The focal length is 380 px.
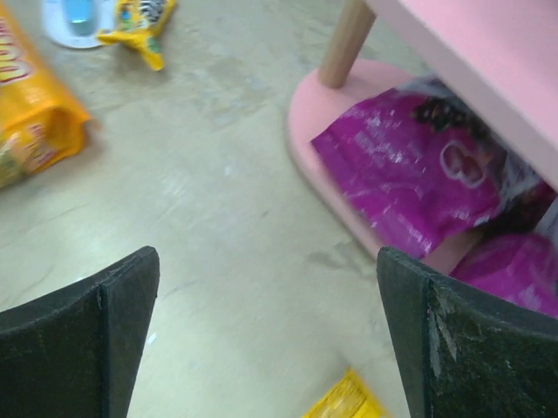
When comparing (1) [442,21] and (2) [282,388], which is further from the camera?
(2) [282,388]

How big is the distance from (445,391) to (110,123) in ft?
1.121

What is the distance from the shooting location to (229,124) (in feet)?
1.209

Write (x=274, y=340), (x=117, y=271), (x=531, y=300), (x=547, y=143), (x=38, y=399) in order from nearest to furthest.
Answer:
1. (x=38, y=399)
2. (x=117, y=271)
3. (x=547, y=143)
4. (x=531, y=300)
5. (x=274, y=340)

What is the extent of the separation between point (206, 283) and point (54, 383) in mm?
226

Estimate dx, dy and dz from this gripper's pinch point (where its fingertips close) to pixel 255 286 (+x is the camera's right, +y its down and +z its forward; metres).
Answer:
(-0.015, 0.046, 0.158)

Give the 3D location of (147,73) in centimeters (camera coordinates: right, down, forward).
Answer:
(-13.1, -13.5, 37.6)

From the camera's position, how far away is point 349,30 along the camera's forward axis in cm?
31.8

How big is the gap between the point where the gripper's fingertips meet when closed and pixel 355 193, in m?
0.163

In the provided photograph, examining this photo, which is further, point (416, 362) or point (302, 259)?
point (302, 259)

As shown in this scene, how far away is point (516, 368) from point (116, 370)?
9.9 centimetres

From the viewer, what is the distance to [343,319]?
0.311 meters

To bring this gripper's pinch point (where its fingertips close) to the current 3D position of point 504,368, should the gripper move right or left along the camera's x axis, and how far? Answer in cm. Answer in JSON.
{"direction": "right", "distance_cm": 4.6}

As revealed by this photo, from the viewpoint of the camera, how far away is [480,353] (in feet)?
0.253

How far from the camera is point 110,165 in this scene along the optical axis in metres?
0.326

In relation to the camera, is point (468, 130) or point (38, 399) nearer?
point (38, 399)

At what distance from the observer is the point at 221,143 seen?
1.175 feet

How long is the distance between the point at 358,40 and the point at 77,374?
1.059ft

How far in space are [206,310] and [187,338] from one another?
0.96 inches

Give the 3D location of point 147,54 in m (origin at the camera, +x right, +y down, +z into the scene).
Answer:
(-0.123, -0.145, 0.353)

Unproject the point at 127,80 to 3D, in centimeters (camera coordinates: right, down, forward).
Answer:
(-14.8, -12.5, 36.7)

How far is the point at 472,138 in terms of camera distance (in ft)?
0.885

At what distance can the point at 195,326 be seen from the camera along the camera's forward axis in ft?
0.936

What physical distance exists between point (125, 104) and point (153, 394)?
0.837ft

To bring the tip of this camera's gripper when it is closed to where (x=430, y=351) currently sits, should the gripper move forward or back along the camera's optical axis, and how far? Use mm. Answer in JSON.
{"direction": "back", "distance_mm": 49}

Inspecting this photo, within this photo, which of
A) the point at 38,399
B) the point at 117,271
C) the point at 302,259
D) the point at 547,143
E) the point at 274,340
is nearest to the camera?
the point at 38,399

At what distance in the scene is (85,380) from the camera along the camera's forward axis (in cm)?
8.9
